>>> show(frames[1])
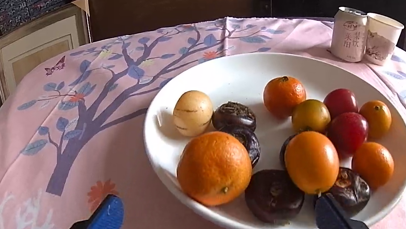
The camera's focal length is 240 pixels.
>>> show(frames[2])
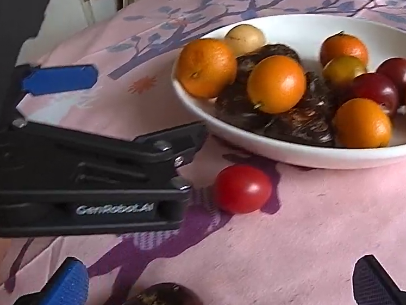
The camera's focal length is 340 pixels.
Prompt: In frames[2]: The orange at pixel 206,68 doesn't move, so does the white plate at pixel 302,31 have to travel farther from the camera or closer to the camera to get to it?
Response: Closer

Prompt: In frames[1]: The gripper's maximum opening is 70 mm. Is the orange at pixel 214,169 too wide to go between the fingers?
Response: No

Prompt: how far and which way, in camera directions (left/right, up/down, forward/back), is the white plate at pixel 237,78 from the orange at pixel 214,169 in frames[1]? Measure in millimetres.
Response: Right: 26 mm, up: 87 mm, forward: 160 mm

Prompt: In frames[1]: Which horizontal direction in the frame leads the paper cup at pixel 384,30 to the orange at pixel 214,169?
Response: Left

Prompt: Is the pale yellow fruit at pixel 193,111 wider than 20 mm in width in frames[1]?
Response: Yes

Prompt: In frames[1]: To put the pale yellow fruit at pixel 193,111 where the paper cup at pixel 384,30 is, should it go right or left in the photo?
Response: Right

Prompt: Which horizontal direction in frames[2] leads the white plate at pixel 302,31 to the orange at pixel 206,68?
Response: Left

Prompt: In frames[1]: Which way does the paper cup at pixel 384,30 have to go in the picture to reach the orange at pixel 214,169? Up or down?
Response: Down

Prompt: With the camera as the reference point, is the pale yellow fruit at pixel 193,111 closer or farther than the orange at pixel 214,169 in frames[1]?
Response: Farther

